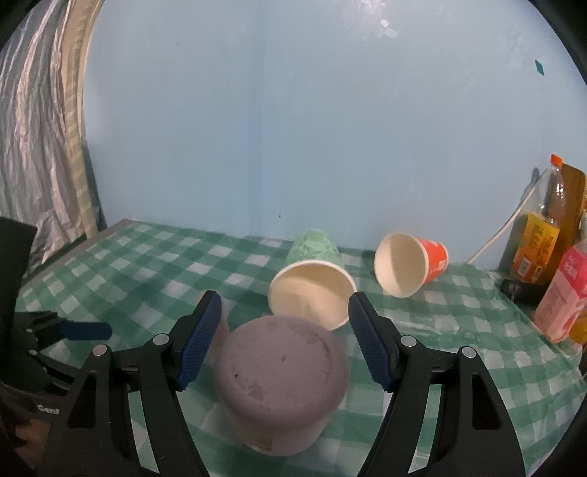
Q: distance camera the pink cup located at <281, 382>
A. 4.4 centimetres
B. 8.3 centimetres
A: B.
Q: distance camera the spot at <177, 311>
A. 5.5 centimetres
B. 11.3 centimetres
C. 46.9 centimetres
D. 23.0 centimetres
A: D.
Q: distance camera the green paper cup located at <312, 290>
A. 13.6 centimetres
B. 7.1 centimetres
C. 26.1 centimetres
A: C.
